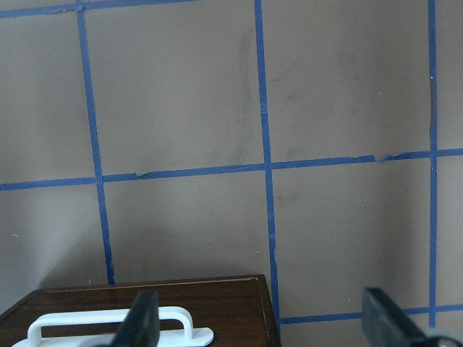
Laterally, the handle at (169, 312) lies away from the gripper tips by eight centimetres to the left.
In the gripper frame, the vertical correction needed to align with the handle at (169, 312) is ten centimetres down.
The approach depth from the fingertips to the handle at (169, 312) is about seventeen centimetres.
